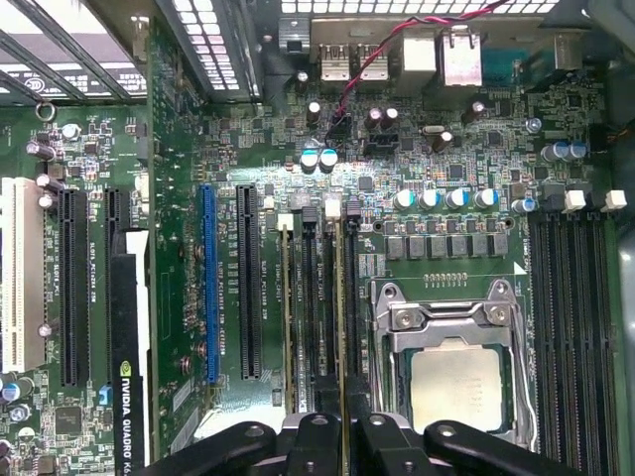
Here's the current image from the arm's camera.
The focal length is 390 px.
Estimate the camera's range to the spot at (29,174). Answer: About 7.3 in from the camera.
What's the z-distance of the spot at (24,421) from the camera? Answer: Looks like 7.1 in.
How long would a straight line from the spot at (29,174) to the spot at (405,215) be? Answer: It's about 7.1 in.
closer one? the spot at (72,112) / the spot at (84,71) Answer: Pretty sure it's the spot at (84,71).
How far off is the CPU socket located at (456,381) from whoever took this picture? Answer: Looks like 7.3 in.
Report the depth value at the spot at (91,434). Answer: It's roughly 7.2 in from the lens.
